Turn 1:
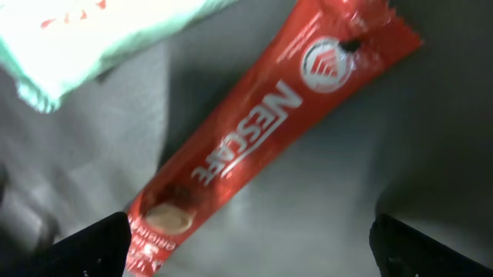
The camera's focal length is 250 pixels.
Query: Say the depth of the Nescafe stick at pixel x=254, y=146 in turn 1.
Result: The depth is 3.4 in.
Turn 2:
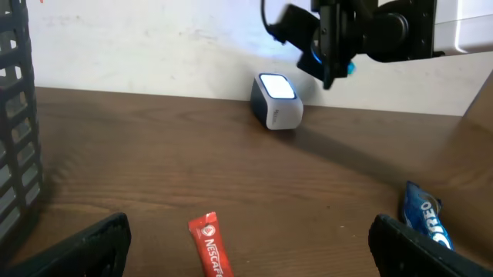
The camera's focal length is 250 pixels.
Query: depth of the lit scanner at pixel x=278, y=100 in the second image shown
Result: Looks like 20.2 in.
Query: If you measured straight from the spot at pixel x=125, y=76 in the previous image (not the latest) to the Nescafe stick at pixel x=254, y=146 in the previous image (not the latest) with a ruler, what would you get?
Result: roughly 2.1 in
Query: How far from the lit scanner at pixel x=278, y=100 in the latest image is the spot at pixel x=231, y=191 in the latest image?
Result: ~9.3 in
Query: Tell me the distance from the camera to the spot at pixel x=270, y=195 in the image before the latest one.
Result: That's 4.0 in.
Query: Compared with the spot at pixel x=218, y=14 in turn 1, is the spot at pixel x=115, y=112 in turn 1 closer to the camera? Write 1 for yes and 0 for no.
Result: 0
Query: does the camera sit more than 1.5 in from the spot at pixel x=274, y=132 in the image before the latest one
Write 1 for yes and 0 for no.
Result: 1
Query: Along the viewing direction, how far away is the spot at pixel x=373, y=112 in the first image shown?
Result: About 3.3 in.
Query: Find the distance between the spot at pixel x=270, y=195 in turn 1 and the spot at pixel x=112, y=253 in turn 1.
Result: The distance is about 2.4 in.
